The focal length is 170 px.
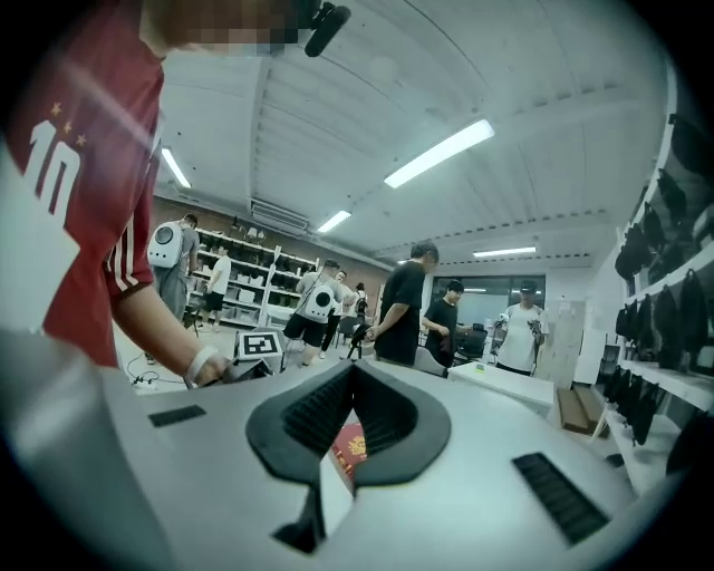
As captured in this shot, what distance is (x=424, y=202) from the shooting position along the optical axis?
2469mm

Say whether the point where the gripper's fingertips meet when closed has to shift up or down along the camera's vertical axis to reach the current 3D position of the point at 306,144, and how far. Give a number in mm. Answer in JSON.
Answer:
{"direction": "up", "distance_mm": 1757}

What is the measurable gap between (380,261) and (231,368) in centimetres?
536.3

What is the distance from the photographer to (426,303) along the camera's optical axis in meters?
5.079

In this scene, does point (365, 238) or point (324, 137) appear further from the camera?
point (365, 238)

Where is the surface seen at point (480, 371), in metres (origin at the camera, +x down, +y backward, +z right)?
(0.801, -1.148, 1.068)

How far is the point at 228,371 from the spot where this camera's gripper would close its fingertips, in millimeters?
197

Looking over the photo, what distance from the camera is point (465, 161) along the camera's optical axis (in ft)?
4.862

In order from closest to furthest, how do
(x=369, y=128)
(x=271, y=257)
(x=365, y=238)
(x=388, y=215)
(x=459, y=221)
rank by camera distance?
(x=369, y=128) < (x=459, y=221) < (x=388, y=215) < (x=271, y=257) < (x=365, y=238)

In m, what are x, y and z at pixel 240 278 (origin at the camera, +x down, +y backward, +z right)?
(-0.018, -3.238, -2.509)

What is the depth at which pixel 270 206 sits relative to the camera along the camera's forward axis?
10.871ft

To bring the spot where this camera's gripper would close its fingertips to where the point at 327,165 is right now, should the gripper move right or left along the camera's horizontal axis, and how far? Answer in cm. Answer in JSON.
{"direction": "left", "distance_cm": 39.7}

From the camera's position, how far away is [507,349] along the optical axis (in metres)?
1.258

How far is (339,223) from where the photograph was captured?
3934mm

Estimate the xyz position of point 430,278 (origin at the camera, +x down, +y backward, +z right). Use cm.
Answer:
(-2.8, -520.9, 240.0)

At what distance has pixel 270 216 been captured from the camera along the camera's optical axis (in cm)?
344.7

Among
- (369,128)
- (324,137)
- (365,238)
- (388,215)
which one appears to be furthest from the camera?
(365,238)

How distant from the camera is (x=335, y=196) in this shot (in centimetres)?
285.5

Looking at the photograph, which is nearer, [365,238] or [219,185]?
[219,185]

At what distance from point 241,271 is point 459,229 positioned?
4.693 meters

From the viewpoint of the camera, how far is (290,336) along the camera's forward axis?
2066mm

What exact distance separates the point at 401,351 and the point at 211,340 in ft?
9.642

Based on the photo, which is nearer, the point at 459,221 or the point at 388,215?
the point at 459,221

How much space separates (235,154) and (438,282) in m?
5.849

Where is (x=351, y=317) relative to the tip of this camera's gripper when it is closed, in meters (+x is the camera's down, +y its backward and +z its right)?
(0.796, -3.573, -0.086)

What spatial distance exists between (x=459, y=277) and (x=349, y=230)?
3.558 m

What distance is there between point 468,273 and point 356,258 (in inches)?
131.36
